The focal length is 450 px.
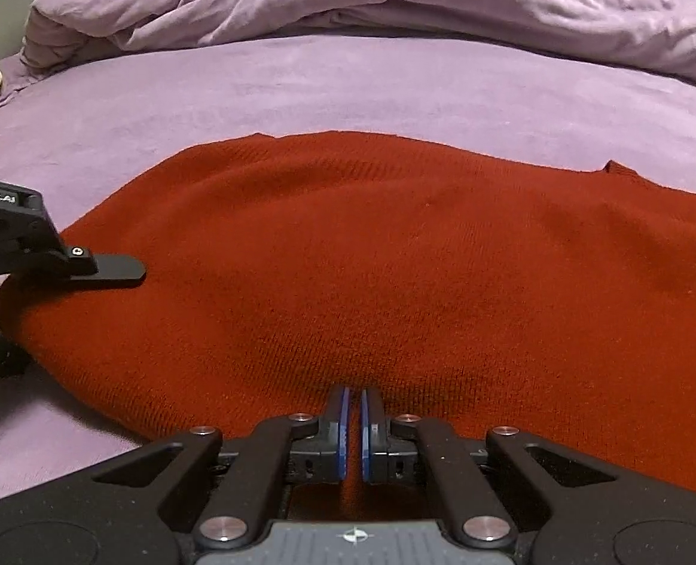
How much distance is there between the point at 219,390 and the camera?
142mm

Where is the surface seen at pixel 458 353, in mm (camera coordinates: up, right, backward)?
(-23, 36, -143)

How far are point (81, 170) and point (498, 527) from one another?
0.43 metres

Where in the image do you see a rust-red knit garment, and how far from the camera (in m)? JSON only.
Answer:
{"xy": [440, 259], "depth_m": 0.179}

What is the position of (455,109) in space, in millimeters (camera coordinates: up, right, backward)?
(160, 99, -382)

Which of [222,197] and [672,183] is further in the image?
[672,183]

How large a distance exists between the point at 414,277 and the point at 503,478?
96mm

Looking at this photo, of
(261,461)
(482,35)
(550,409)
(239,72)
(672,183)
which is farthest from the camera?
(482,35)

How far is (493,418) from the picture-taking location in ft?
0.43

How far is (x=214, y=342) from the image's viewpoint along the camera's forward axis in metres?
0.16

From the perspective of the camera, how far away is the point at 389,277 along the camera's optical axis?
6.37 inches

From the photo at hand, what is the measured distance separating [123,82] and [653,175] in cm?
70.6

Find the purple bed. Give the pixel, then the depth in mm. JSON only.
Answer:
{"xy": [409, 85], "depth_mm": 439}

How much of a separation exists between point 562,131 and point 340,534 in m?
0.38

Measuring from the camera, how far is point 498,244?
18.9cm

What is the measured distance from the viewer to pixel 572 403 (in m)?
0.13

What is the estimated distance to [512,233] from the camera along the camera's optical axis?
0.643ft

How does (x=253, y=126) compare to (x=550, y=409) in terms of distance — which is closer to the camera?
(x=550, y=409)

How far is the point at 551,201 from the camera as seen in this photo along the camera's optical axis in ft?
0.71
